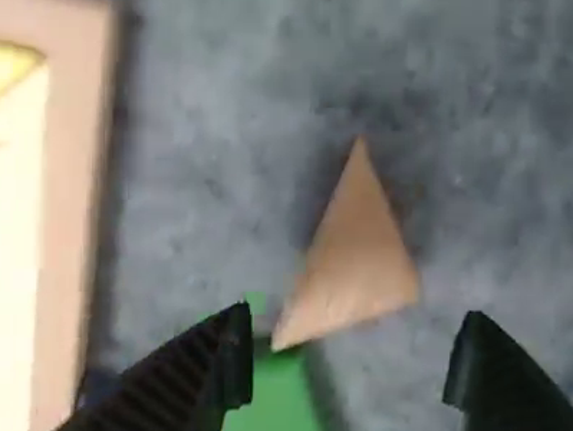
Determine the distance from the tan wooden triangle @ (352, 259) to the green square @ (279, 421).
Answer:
4.5cm
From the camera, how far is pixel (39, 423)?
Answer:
14.7cm
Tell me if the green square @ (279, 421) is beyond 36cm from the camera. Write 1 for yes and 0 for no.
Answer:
0
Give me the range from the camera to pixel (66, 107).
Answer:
11.8cm
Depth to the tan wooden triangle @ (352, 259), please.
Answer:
12.9cm
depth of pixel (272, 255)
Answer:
13.8cm
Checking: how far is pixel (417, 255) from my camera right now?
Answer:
13.6cm
